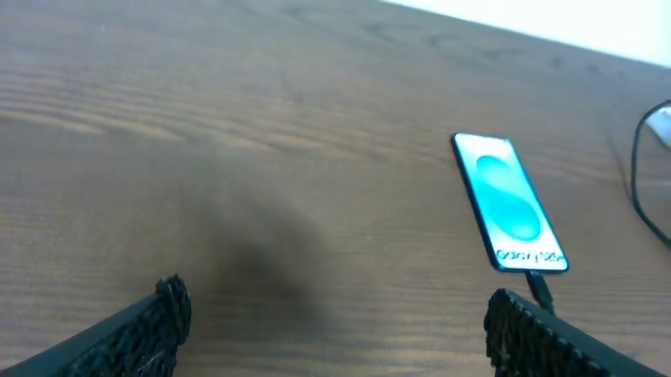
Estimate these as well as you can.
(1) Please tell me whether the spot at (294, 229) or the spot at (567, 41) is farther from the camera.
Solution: spot at (567, 41)
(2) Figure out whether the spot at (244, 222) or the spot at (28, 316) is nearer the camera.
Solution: spot at (28, 316)
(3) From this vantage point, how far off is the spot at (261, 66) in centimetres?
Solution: 36.3
